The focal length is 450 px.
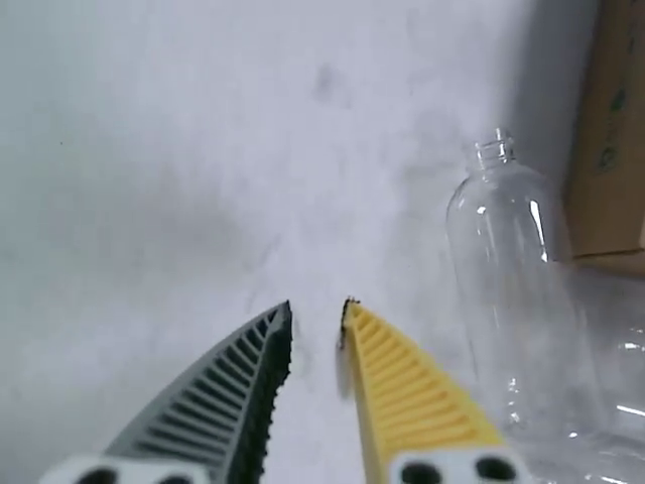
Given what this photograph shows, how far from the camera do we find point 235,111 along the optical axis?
0.626 feet

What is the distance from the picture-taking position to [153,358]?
18.1cm

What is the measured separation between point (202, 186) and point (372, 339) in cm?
10.1

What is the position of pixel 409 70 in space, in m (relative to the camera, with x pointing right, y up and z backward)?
(0.037, 0.075, -0.195)

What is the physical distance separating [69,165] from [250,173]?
0.073 meters

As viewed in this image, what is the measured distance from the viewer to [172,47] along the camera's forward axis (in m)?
0.192

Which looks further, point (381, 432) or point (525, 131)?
point (525, 131)

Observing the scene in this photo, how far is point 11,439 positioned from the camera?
17.6 cm

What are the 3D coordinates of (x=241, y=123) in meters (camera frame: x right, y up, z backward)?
(-0.034, 0.051, -0.190)

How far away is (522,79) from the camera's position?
197mm

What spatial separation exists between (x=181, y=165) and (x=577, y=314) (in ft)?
0.573

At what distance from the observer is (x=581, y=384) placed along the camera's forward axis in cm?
18.7

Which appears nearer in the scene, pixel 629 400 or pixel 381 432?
pixel 381 432

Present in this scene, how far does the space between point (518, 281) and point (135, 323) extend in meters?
0.157

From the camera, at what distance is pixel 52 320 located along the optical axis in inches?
7.11

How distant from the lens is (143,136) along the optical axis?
0.188 m

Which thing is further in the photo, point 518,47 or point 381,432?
point 518,47

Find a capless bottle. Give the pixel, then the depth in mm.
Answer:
[514, 304], 188 mm
